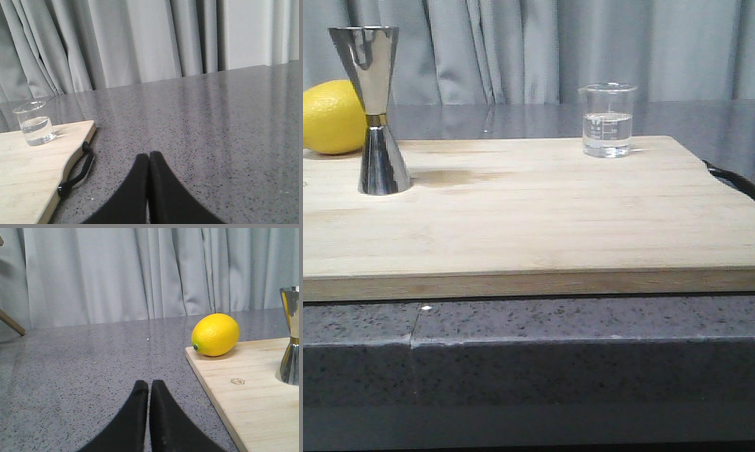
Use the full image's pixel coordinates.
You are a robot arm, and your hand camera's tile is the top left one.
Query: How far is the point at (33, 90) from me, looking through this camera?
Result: 75.9 centimetres
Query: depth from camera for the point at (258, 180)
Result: 24.3 centimetres
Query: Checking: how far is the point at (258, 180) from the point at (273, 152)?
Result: 6.0 centimetres
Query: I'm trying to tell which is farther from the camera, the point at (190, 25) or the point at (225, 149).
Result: the point at (190, 25)
